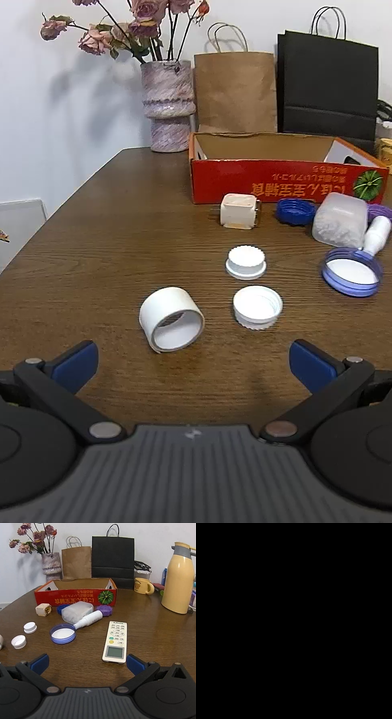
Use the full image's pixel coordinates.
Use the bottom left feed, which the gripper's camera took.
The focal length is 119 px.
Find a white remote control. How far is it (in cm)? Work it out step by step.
Location: (115, 641)
Edge pixels: (105, 640), (126, 643)
Apparent size = sqrt((126 - 105)^2 + (643 - 640)^2) = 21 px
Real size: about 4.7 cm
Depth = focal length * real size / apparent size = 119 * 4.7 / 21 = 26.6 cm
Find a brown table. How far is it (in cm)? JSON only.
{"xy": [159, 639], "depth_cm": 28.2}
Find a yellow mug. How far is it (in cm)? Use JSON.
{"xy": [142, 586], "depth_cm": 57.9}
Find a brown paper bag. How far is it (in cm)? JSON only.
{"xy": [76, 563], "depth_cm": 69.2}
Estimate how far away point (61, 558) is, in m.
0.747
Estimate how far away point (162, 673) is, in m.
0.075
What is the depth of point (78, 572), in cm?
71.8
